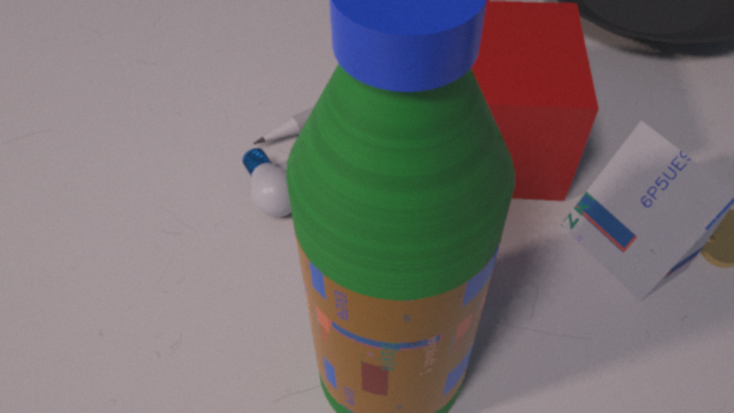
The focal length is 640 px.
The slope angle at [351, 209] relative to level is 65°.
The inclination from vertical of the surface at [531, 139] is 0°.
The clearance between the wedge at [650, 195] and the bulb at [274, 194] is 12 centimeters.
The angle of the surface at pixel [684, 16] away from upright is 90°.
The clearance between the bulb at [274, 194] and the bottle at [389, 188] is 5 centimeters.
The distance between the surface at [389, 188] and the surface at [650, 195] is 17 centimeters.
